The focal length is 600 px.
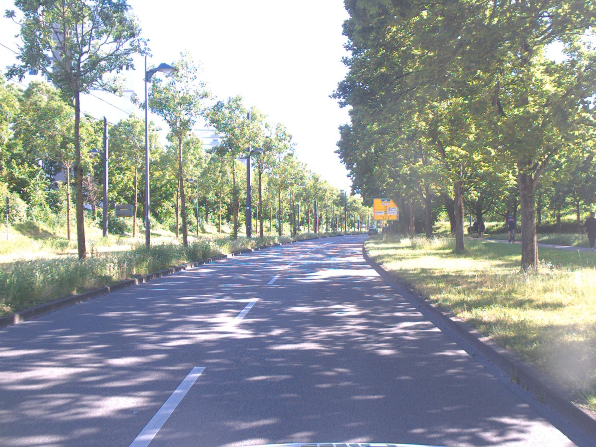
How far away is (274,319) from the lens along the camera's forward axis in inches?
383

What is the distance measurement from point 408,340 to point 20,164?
219 ft

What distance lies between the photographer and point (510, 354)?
254 inches

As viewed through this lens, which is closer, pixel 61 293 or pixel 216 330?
pixel 216 330

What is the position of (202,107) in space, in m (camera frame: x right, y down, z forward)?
(-4.06, -4.68, 25.66)

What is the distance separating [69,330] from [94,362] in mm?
2164

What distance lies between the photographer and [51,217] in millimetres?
56610

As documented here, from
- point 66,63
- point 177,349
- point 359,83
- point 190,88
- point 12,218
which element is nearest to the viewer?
point 177,349

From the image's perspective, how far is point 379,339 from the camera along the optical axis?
8041 millimetres

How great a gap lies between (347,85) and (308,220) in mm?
59655

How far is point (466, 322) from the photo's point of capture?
334 inches

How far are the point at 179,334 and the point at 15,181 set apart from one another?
52671 mm

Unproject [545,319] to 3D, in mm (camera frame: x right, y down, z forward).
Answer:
(3456, 1285, 8310)

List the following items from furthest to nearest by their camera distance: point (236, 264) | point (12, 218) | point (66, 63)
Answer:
1. point (12, 218)
2. point (236, 264)
3. point (66, 63)

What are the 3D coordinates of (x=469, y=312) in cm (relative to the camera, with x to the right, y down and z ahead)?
(261, 129, 909)

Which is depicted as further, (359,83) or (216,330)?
(359,83)

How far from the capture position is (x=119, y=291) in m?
13.5

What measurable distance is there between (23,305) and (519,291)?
8.94m

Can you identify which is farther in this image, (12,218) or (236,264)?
(12,218)

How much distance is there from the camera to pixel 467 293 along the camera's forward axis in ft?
37.6

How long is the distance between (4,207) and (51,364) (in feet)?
159

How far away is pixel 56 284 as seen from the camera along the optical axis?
11773 millimetres

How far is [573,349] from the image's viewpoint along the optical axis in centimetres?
636
